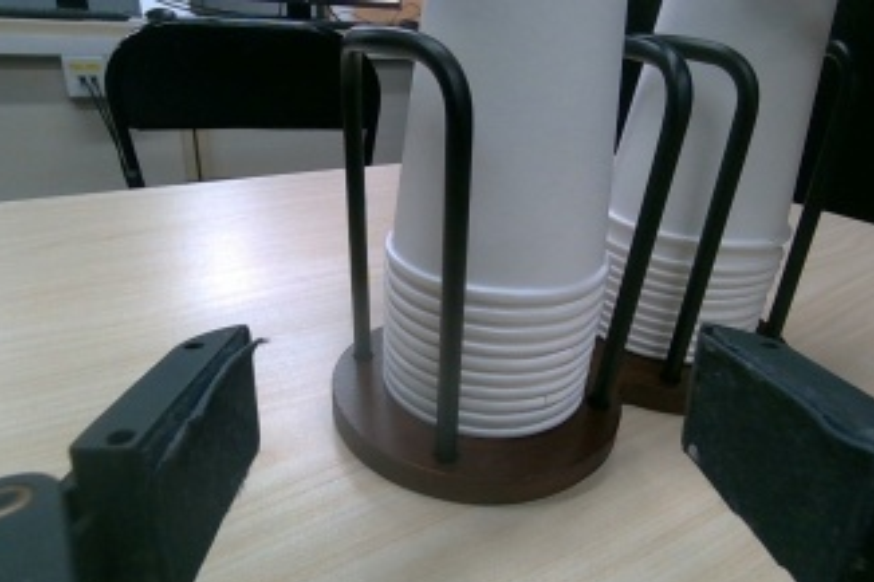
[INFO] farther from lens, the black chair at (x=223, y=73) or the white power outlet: the white power outlet
